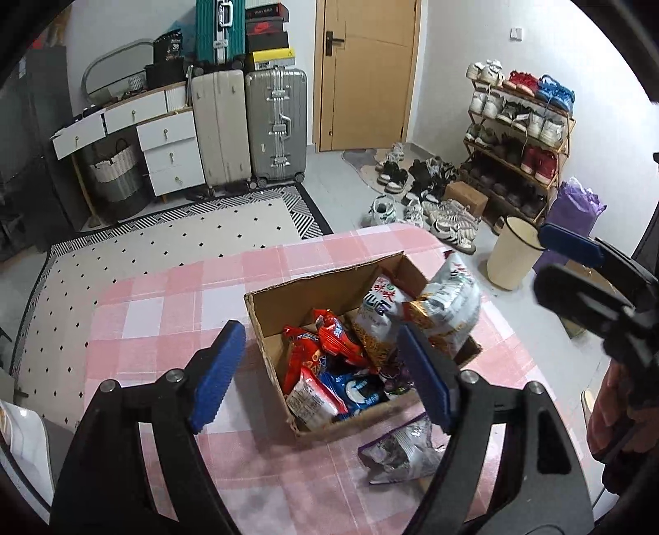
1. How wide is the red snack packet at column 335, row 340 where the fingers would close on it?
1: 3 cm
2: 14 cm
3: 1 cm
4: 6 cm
1
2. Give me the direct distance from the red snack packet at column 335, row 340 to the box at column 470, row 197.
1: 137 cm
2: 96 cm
1
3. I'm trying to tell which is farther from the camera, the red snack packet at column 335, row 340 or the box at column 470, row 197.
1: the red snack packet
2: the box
2
